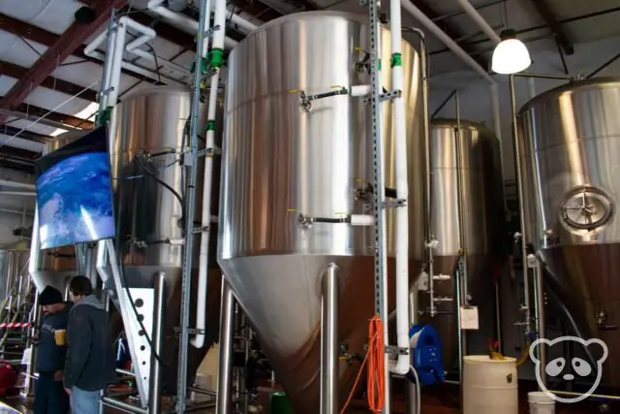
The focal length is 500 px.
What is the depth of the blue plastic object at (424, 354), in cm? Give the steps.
Opposite edges: (421, 323), (431, 385)
Real span ≈ 36.1 cm
Span in pixels = √((431 − 421)² + (385 − 323)²) = 63 px
Depth = focal length × real span ÷ span in pixels = 500 × 36.1 ÷ 63 = 286.5 cm
